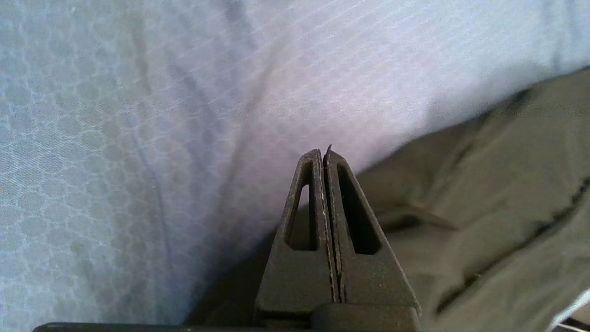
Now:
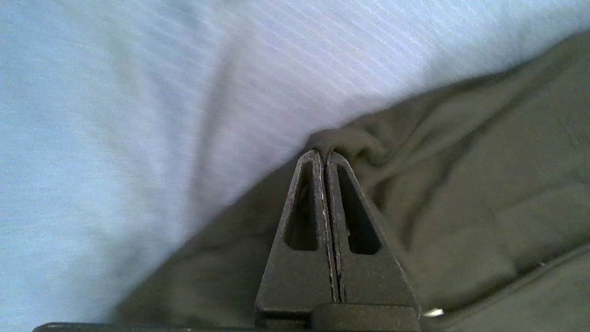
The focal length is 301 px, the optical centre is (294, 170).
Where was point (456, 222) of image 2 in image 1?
[442, 241]
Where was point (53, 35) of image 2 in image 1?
out of view
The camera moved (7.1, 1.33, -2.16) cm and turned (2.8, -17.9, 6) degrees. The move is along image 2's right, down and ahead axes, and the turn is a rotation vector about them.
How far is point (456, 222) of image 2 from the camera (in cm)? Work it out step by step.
Match in image 1: (442, 241)
Lens distortion: small
With the camera's turn undone = (442, 241) rotated by (-2.8, 17.9, -6) degrees = (599, 251)
Shift in x = 599 - 456 = 143 px
Pixels from centre = 599 - 294 = 305 px
Depth = (focal length * move right - pixels from centre * move ahead) / shift = (301 * 7.1 - 305 * (-2.16)) / 143 = (2137.1 - (-658.8)) / 143 = 2795.9 / 143 = 19.6 cm
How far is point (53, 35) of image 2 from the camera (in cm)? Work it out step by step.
Match in image 1: out of view, so can't triangulate
Depth: about 16.4 cm
